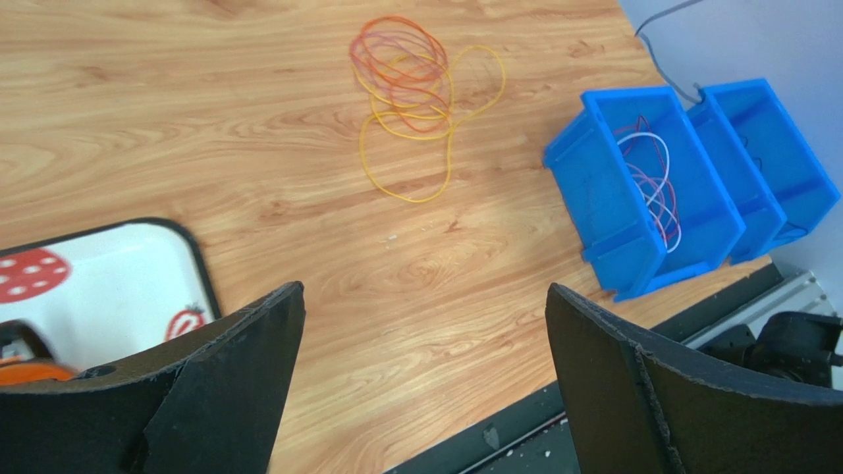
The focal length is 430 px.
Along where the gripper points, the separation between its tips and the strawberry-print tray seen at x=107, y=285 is 12.0 centimeters.
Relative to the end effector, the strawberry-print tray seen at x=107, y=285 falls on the left.
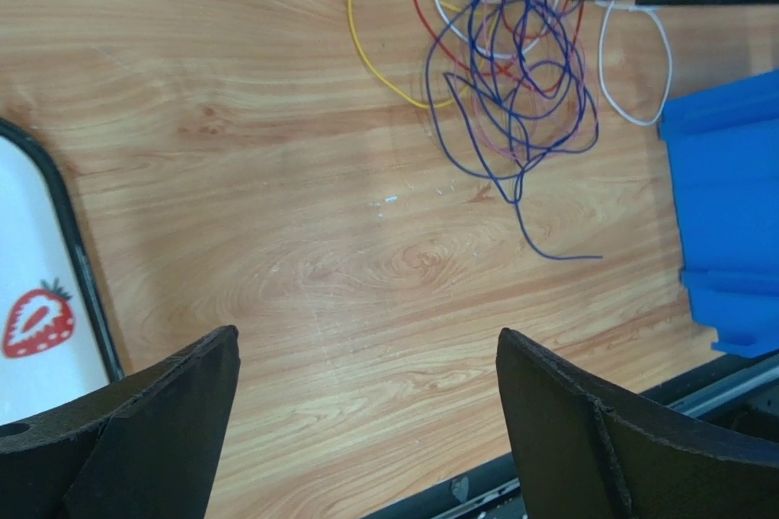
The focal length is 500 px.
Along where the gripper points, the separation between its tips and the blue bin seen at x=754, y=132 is 23.5 centimeters.
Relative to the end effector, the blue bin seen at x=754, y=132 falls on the right.
